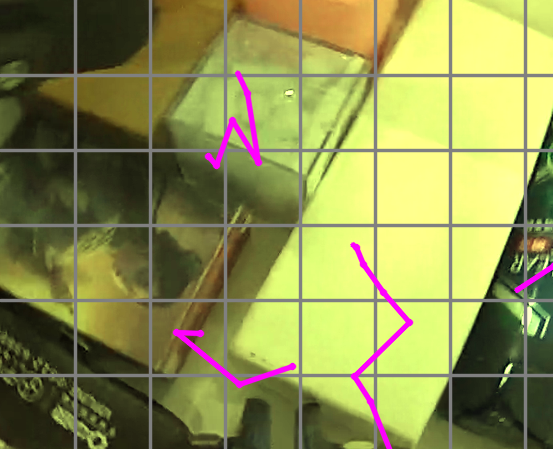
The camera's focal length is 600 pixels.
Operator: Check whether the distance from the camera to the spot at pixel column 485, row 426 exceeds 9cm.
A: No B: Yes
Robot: B: Yes
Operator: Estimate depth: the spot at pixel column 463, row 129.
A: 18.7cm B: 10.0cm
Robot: A: 18.7cm
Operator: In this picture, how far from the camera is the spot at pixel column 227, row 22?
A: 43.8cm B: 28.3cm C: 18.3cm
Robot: C: 18.3cm
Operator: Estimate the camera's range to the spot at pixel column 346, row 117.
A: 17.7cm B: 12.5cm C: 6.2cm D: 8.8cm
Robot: A: 17.7cm
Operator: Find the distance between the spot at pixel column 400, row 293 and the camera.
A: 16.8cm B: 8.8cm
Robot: A: 16.8cm
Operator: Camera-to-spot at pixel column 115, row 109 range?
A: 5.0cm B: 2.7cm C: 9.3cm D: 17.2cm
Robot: D: 17.2cm
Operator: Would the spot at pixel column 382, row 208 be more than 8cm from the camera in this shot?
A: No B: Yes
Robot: B: Yes
